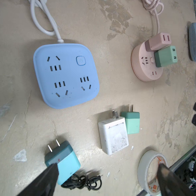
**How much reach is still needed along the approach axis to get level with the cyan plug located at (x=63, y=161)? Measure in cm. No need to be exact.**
Approximately 5 centimetres.

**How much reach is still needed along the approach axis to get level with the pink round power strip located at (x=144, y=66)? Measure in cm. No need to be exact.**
Approximately 22 centimetres.

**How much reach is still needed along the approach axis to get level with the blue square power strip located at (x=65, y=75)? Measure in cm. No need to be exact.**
Approximately 11 centimetres.

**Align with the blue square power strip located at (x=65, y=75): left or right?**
Left.

